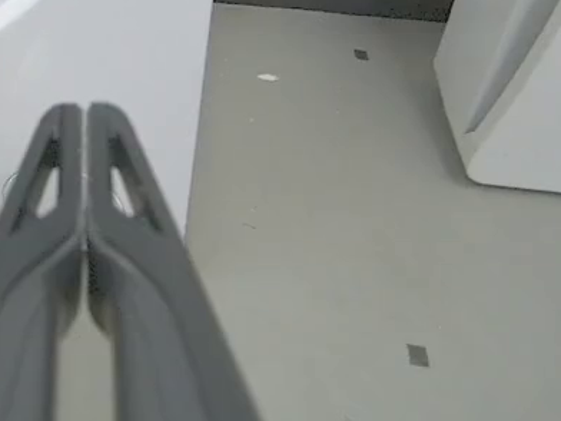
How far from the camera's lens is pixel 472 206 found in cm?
85.3

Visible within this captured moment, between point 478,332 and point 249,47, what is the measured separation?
0.463 meters

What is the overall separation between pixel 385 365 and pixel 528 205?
274 millimetres

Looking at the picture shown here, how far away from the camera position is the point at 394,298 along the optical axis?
0.754m

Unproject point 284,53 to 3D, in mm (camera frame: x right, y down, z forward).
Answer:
(7, -216, 1000)

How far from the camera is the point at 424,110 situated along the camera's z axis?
95.1 cm

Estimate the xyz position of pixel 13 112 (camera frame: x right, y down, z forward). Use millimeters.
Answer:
(-211, -75, 539)

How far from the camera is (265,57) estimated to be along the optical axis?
985 mm

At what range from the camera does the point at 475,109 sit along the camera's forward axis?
0.835 metres

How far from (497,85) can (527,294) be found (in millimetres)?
206

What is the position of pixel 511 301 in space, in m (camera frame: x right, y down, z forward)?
(0.208, 0.080, 0.778)

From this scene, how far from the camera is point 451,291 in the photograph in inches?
30.49

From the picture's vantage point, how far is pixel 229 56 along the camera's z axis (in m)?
0.978

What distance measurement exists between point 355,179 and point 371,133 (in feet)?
0.282

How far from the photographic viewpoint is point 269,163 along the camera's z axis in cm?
85.0

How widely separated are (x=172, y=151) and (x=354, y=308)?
10.15 inches

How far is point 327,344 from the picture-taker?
2.318 feet
